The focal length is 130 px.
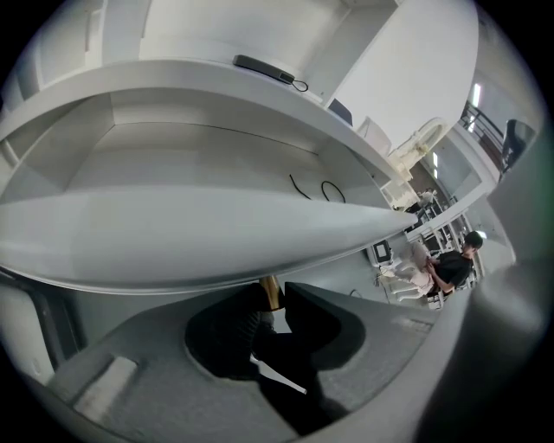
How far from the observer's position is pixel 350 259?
1.093m

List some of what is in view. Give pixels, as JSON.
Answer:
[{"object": "cable", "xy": [322, 188]}, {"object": "small brass knob", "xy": [270, 292]}]

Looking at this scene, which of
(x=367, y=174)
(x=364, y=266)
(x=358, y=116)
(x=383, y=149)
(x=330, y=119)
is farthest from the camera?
(x=364, y=266)

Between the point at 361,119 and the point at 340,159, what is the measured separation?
72.9cm

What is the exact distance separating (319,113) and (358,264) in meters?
1.408

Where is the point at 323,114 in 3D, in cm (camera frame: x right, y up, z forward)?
(3.6, 7.6, 7.6)

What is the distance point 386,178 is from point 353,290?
109.0 centimetres

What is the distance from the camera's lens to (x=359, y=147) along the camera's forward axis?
0.363 ft

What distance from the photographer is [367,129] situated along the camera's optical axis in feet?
2.160

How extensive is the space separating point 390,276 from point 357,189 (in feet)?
5.832

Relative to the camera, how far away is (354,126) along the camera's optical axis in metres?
0.680

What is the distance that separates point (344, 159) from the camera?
283 mm

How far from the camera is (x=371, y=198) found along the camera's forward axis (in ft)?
0.822

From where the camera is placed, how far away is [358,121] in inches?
25.37

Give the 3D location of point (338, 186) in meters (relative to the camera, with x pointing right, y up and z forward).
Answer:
(0.165, 0.084, 0.308)

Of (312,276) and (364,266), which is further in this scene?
(364,266)

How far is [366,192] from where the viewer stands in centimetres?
25.8

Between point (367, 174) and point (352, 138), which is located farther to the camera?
point (367, 174)
